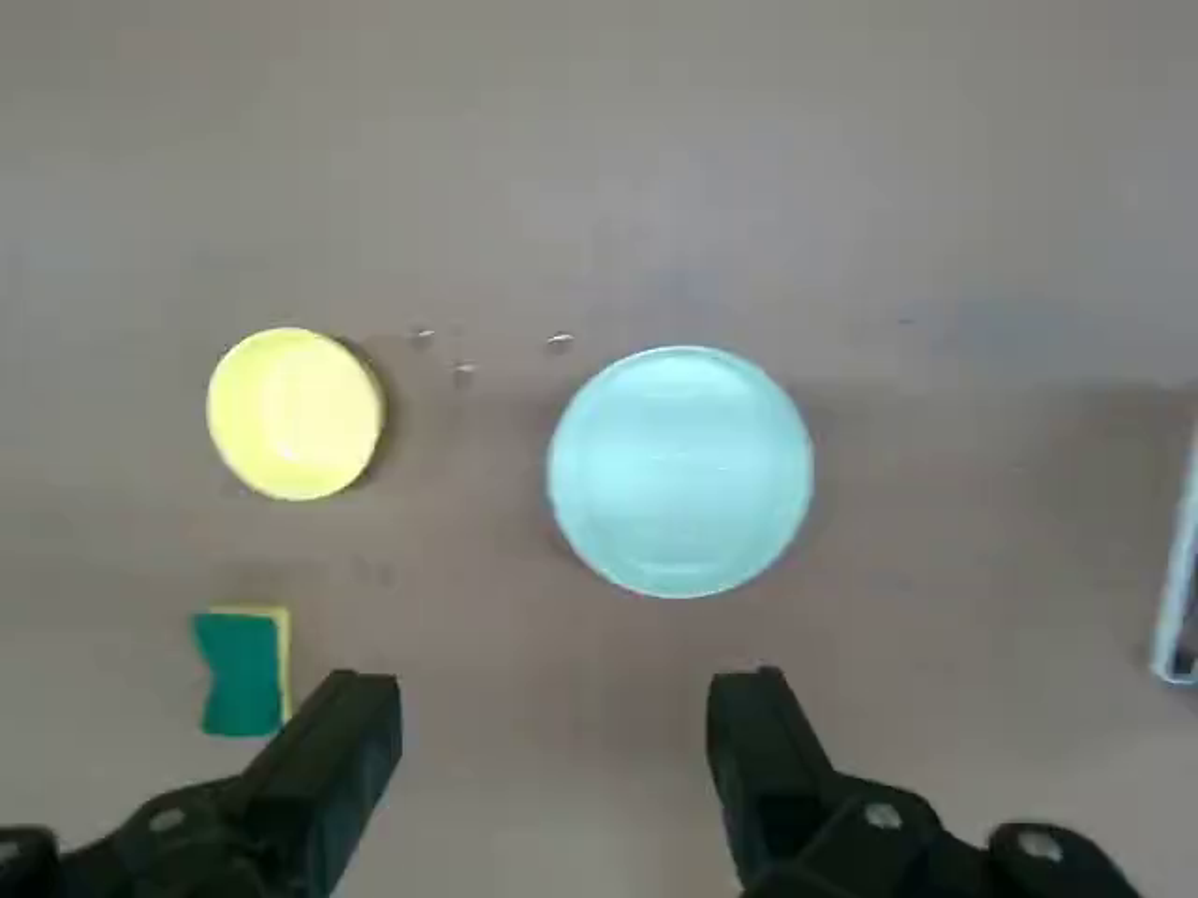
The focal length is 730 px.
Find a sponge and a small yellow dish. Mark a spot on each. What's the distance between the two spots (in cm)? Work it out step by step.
Sponge: pixel (244, 640), depth: about 56.2 cm
Small yellow dish: pixel (292, 401), depth: about 53.2 cm
Offset in the image plane: about 19.2 cm
Depth offset = 56.2 - 53.2 = 3.0 cm
Total distance = sqrt(offset in the image plane^2 + depth offset^2) = sqrt(19.2^2 + 3.0^2) = 19.4 cm
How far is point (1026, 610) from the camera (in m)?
0.538
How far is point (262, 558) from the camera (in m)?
0.566
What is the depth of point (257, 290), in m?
0.524
